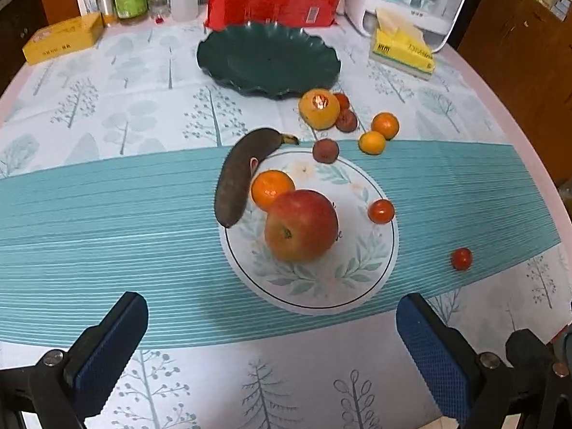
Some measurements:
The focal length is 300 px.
If you tore the picture into two strips with a vertical tear separating the tangerine at <271, 189> from the loose tomato at <461, 258>, which strip would the tangerine at <271, 189> be on, the right or left strip?
(a) right
(b) left
Answer: b
What sign is the loose tomato at <461, 258>'s horizontal offset from centre if rightward counts as positive, negative or positive?
(a) positive
(b) negative
Answer: a
To slide the tissue pack at <402, 45> toward the red apple at <300, 226>, which way do I push it, left or right, from the camera's view?
(a) left
(b) right
Answer: a
